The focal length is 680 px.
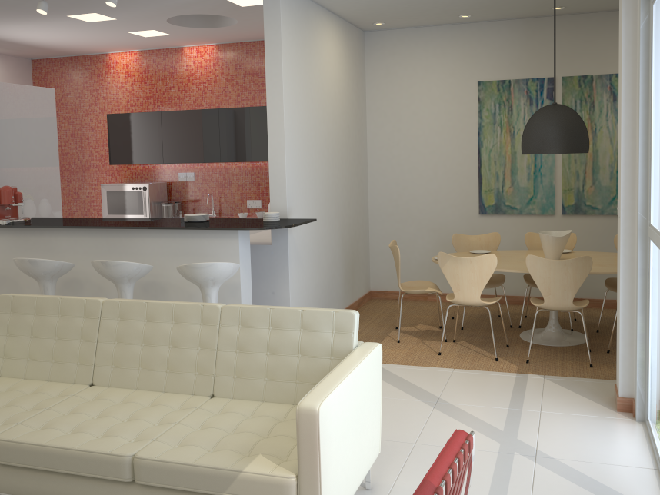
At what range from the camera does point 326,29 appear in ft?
21.8

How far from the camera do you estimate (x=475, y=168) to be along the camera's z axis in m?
7.68

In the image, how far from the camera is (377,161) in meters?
8.05

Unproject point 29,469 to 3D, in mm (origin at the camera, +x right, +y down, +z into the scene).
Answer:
(-1416, 1044, 3314)

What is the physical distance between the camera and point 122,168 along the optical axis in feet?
30.3

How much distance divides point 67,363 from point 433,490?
2.84m

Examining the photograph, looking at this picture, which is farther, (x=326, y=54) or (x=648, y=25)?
(x=326, y=54)

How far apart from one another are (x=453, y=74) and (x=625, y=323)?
160 inches

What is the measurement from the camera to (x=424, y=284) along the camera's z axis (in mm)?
6700

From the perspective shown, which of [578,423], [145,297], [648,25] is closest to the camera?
[648,25]

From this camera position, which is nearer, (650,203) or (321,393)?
(321,393)

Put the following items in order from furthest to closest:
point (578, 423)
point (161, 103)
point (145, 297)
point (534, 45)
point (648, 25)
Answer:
point (161, 103) → point (534, 45) → point (145, 297) → point (578, 423) → point (648, 25)

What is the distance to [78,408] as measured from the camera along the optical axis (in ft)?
12.1

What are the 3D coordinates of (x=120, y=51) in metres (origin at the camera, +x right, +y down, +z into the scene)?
(-2.79, -2.61, 9.02)

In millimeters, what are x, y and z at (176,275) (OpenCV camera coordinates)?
(-1234, 223, 5536)

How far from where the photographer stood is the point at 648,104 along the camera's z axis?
407 cm

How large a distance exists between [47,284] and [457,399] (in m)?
3.29

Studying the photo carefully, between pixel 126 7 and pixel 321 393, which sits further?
pixel 126 7

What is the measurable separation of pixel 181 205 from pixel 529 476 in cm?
638

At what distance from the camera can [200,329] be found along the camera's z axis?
12.6ft

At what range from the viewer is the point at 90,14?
676 centimetres

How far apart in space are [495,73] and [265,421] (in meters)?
5.39

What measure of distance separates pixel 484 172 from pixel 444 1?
206 centimetres
